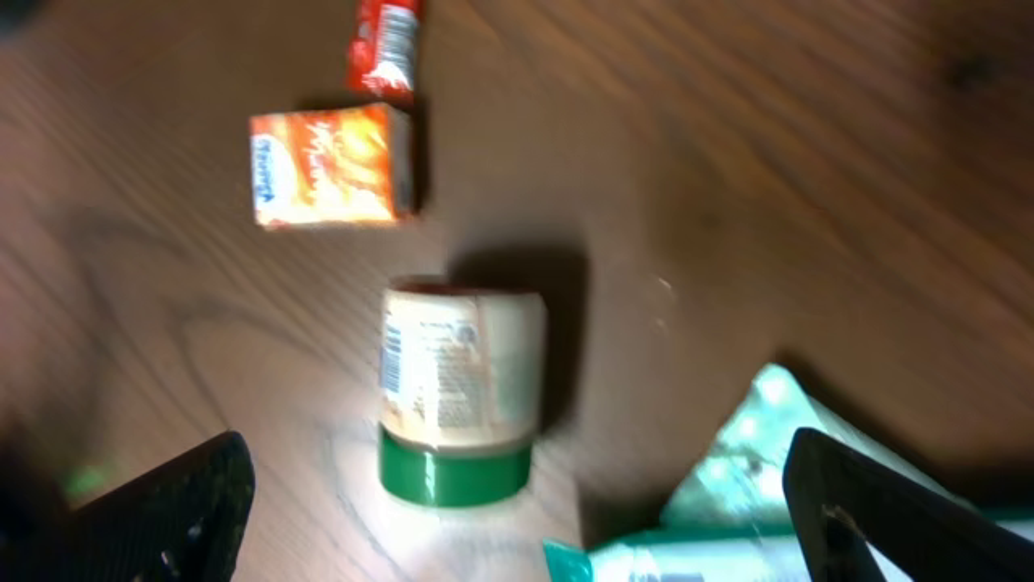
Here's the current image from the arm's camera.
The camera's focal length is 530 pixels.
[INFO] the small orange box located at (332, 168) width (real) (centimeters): 5.0
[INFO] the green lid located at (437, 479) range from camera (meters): 0.196
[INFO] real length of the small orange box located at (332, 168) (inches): 3.0
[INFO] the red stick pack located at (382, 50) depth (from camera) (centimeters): 25.2
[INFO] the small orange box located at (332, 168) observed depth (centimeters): 23.7
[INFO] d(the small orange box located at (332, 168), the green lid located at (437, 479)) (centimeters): 14.3
